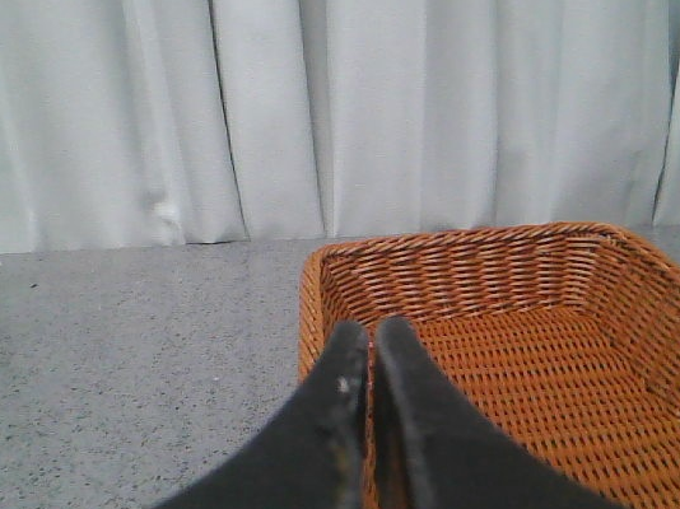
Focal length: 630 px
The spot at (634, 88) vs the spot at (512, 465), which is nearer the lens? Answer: spot at (512, 465)
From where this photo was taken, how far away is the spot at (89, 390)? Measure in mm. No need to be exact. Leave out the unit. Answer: 441
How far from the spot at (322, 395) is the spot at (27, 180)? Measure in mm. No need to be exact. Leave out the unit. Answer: 651
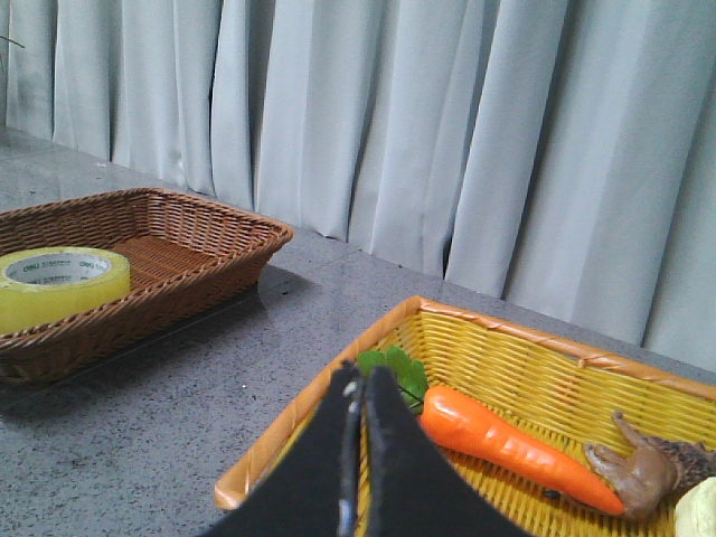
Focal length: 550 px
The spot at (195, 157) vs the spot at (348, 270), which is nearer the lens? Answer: spot at (348, 270)
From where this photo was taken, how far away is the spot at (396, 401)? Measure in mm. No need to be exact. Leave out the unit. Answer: 94
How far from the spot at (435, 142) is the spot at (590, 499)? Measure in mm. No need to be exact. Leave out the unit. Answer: 436
